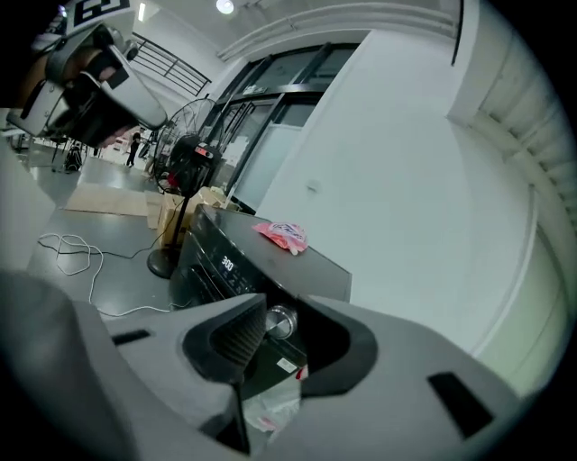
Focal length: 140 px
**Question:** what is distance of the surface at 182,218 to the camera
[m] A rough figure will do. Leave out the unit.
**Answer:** 1.00

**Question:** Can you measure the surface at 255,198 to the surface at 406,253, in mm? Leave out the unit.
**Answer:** 1702

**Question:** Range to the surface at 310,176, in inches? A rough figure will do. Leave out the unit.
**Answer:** 42

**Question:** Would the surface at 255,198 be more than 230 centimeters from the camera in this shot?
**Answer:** nope

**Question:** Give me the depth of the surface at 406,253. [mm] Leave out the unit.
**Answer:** 699

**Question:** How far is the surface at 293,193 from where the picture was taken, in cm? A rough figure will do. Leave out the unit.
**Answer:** 113

